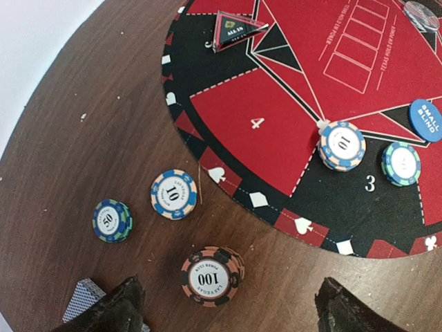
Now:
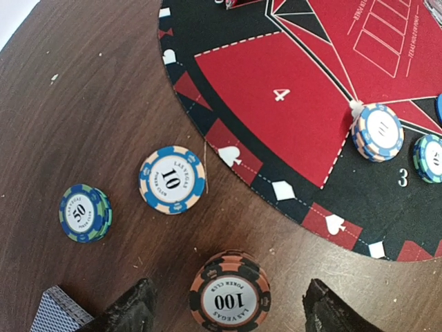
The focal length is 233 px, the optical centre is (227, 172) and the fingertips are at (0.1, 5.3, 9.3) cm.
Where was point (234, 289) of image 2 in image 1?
[212, 269]
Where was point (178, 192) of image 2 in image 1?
[178, 203]
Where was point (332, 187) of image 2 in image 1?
[300, 195]
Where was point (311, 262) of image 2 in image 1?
[284, 256]
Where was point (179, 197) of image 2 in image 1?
[179, 206]
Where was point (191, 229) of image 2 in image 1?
[190, 230]
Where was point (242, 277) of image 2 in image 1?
[216, 261]
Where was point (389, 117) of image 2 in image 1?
[350, 132]
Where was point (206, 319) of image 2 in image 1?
[192, 292]
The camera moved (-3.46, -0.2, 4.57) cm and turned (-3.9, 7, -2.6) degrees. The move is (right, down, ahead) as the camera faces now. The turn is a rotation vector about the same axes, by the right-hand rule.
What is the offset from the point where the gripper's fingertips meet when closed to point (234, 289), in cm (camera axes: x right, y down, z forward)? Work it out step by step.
In image 1: (212, 269)
Lens distortion: significant, but it mostly cancels in the depth
With the camera's turn undone = (212, 269) rotated by (3.9, -7, 2.6) degrees = (180, 251)
Disparity in x = 180 − 234 = -54 px
Pixels from centre = 180 − 227 = -47 px
Depth = (focal length × move right − pixels from centre × move ahead) / disparity = (233 × (-3.46) − (-47) × 4.57) / (-54) = (-806.18 − (-214.79)) / (-54) = -591.39 / (-54) = 11.0 cm
Right of the camera ≈ 0.4 cm
Down from the camera ≈ 6.0 cm
From the fingertips = (right, down, depth) − fingertips = (0.4, 6.0, 11.0) − (0.1, 5.3, 9.3) = (0.3, 0.7, 1.7) cm
If I closed now, would that point be between the fingertips? maybe
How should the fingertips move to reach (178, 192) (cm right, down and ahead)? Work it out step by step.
In image 1: (178, 203)
Lens distortion: small
With the camera's turn undone = (178, 203) rotated by (3.9, -7, 2.6) degrees = (147, 185)
Disparity in x = 147 − 178 = -31 px
Pixels from centre = 147 − 227 = -80 px
Depth = (focal length × move right − pixels from centre × move ahead) / disparity = (233 × (-3.46) − (-80) × 4.57) / (-31) = (-806.18 − (-365.6)) / (-31) = -440.58 / (-31) = 14.2 cm
Right of the camera = (x − centre x) × depth / focal length = (178 − 227) × 14.2 / 233 = -3.0 cm
Down from the camera = (y − centre y) × depth / focal length = (192 − 172) × 14.2 / 233 = 1.2 cm
From the fingertips = (right, down, depth) − fingertips = (-3.0, 1.2, 14.2) − (0.1, 5.3, 9.3) = (-3.1, -4.1, 4.9) cm
If I closed now, would that point be between the fingertips? no
